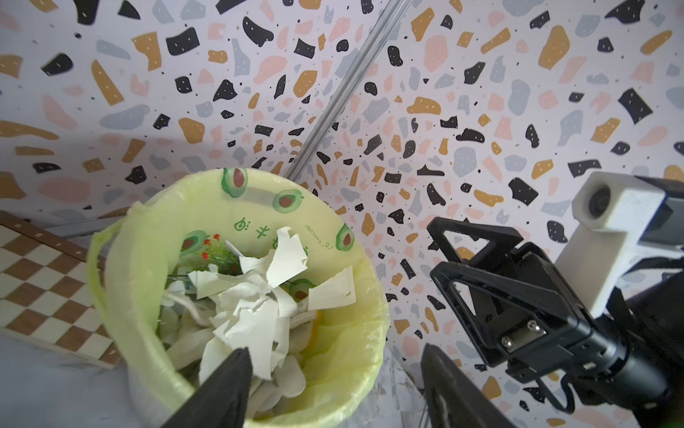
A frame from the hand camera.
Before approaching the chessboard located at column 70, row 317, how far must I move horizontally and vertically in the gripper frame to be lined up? Left by 14.4 inches, down by 6.5 inches
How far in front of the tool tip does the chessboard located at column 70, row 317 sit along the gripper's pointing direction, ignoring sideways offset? 6.9 inches
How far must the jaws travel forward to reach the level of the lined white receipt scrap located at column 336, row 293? 7.5 inches
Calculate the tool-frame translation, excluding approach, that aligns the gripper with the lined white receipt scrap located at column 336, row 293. Left by 0.1 inches, down by 5.6 inches
